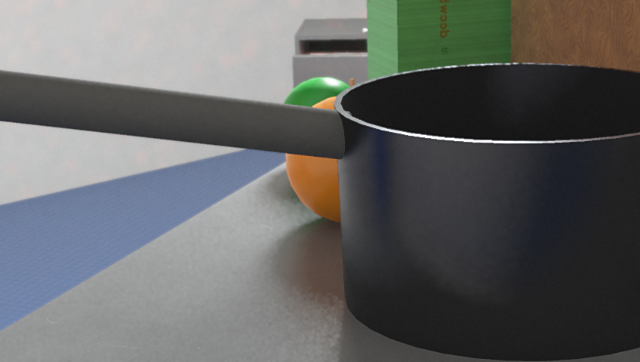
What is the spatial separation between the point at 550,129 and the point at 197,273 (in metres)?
0.196

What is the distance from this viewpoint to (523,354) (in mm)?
586

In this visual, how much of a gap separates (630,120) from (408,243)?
166mm

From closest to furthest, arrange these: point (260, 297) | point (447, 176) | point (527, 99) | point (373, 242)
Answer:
point (447, 176)
point (373, 242)
point (260, 297)
point (527, 99)

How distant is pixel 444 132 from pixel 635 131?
0.317ft

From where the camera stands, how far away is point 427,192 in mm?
580

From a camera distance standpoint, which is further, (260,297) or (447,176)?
(260,297)

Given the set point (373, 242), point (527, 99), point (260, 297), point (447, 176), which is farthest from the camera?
point (527, 99)

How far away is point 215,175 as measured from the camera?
4146 mm

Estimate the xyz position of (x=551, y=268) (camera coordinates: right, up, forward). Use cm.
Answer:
(9.5, -3.6, 57.4)

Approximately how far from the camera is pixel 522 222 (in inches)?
22.40

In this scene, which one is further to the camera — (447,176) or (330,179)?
(330,179)

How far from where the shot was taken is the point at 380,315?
2.028 feet

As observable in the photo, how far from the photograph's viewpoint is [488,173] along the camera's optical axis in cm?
56.6

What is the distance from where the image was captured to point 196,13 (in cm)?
421.9

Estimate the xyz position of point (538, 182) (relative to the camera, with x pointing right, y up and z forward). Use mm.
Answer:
(88, 0, 563)

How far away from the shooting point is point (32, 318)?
2.141 ft

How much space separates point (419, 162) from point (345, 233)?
7.5 centimetres

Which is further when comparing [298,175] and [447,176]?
[298,175]

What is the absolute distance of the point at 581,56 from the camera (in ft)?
2.645

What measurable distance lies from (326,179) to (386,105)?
0.224ft

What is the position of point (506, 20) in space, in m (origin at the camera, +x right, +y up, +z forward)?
(0.124, 0.107, 0.933)
